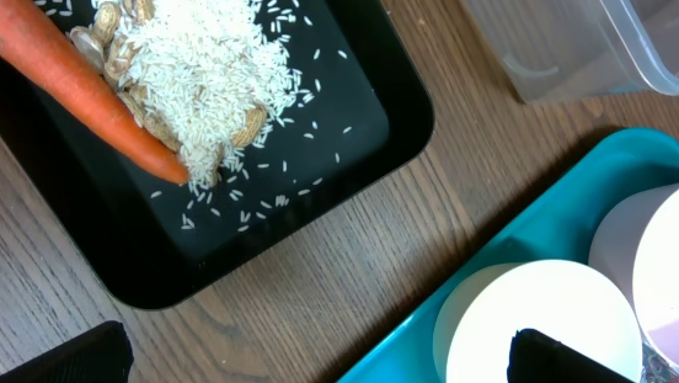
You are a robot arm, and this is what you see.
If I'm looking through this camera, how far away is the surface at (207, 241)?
8.9 inches
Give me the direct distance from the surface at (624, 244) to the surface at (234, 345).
9.5 inches
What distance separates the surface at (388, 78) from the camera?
9.0 inches
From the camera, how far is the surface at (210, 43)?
8.3 inches
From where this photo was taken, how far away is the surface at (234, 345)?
9.2 inches
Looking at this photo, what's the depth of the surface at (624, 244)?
9.6 inches
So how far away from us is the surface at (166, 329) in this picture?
8.9 inches
